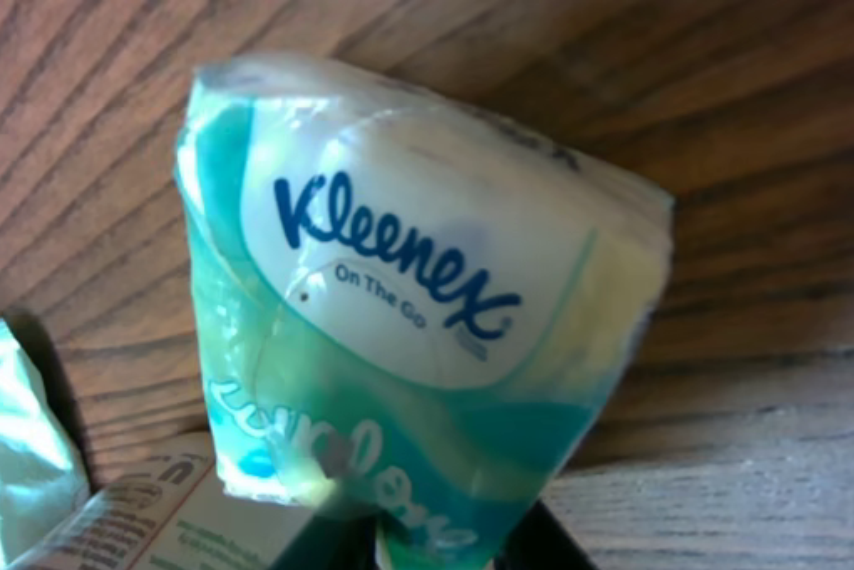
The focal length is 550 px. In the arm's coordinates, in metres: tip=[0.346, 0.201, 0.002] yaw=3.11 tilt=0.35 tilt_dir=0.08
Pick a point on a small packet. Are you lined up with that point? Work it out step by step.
Small packet: pixel (432, 253)
Spot straight below the gripper: (439, 499)
Gap right in the picture ≈ 0.003 m
Gap up in the picture ≈ 0.051 m
Picture right, in the arm's axes = (cos(yaw), sin(yaw)) = (cos(3.11), sin(3.11)) = (-1.000, 0.032)
Picture up, in the arm's axes = (-sin(yaw), cos(yaw)) = (-0.032, -1.000)
Move = gap right × picture right + gap up × picture up = 0.003 × (-1.000, 0.032) + 0.051 × (-0.032, -1.000) = (-0.005, -0.051) m
Goal = tip + move = (0.346, 0.201) + (-0.005, -0.051) = (0.341, 0.150) m
Length of the move = √((-0.005)² + (-0.051)²) = 0.051 m
Lined up (within 0.02 m)? 0.051 ≥ 0.02, so no
